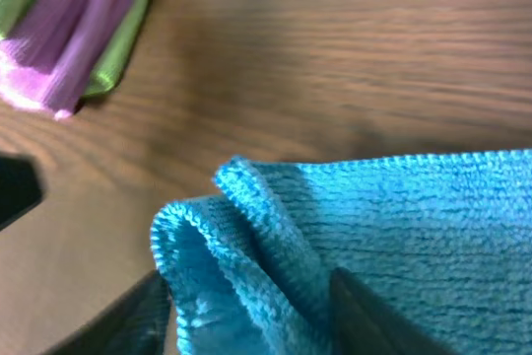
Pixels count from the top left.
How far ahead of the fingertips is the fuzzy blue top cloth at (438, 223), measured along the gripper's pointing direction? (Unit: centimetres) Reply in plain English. Roughly 3.3 centimetres ahead of the tips.
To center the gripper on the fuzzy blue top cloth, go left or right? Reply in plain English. My answer: right.
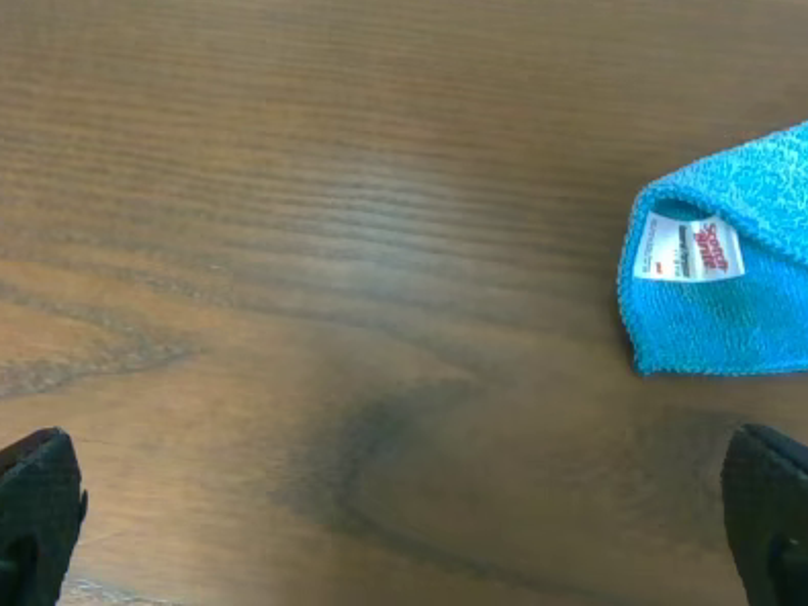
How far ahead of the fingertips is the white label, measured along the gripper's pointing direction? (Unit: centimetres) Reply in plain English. Roughly 11.0 centimetres ahead of the tips.
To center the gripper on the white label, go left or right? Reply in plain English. My answer: right.
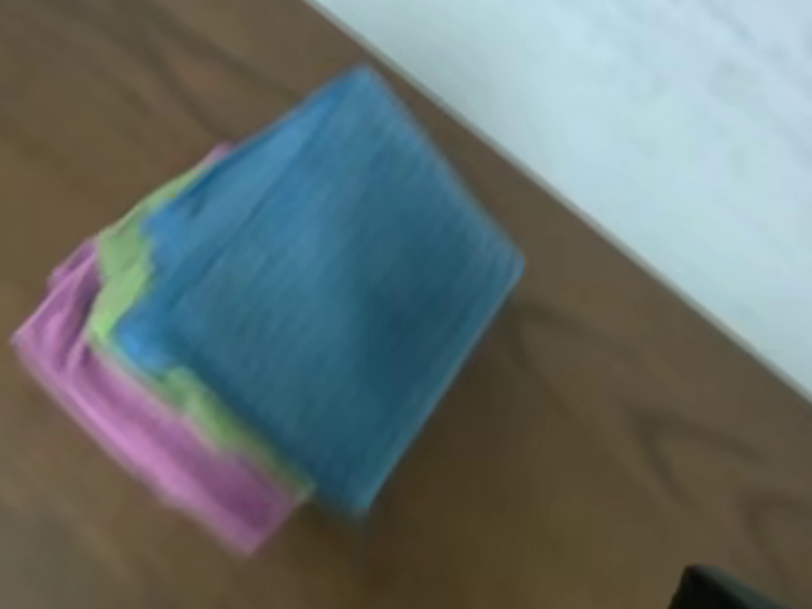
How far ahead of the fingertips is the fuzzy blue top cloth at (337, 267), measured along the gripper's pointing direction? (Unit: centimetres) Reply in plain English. Roughly 22.1 centimetres ahead of the tips.
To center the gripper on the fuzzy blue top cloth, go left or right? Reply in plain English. My answer: right.
